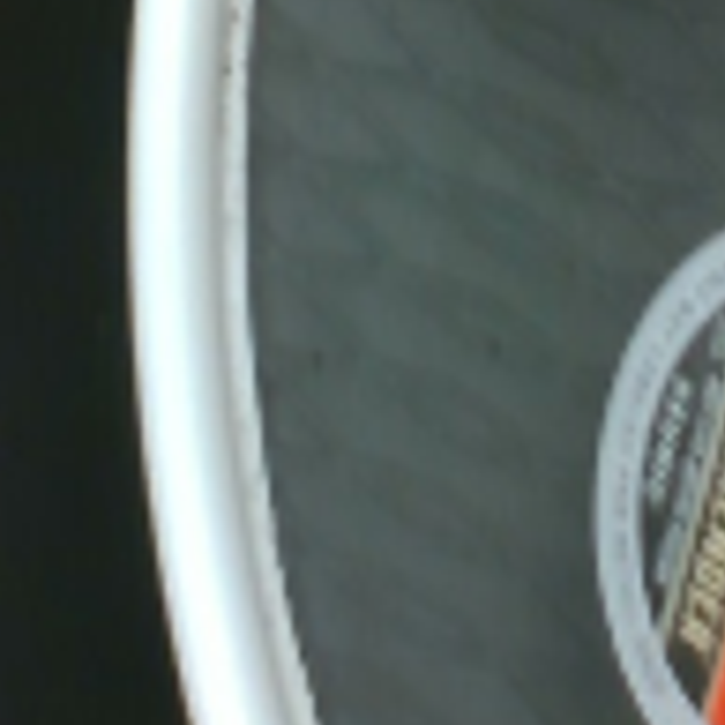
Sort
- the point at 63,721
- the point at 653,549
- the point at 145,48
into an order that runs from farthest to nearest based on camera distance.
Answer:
the point at 63,721 → the point at 145,48 → the point at 653,549

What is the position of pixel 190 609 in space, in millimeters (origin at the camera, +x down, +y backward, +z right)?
(23, -265, -24)

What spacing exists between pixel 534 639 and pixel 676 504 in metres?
0.05

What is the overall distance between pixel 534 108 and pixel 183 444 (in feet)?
0.20

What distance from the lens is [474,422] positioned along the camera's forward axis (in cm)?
27.2

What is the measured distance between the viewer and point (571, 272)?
10.73 inches

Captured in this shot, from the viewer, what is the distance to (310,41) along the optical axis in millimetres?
273

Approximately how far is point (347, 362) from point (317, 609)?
25 mm

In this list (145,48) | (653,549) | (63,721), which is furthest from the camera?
(63,721)

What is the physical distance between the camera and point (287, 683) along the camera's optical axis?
26.9 cm

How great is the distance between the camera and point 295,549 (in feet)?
0.89

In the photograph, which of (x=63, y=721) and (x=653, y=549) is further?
(x=63, y=721)

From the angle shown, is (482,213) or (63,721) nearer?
(482,213)

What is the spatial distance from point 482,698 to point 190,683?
43 mm

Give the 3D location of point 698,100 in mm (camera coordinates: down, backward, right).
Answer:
(-26, -273, 51)

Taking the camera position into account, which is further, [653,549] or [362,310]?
[362,310]

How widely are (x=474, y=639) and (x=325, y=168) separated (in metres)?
0.05

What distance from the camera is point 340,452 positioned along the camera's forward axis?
0.27 metres

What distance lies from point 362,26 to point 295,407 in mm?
39

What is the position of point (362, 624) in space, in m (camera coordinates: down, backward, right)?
(0.026, -0.271, 0.000)

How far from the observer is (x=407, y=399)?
272 mm

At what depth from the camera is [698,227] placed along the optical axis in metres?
0.27

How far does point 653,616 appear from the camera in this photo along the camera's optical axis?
230mm
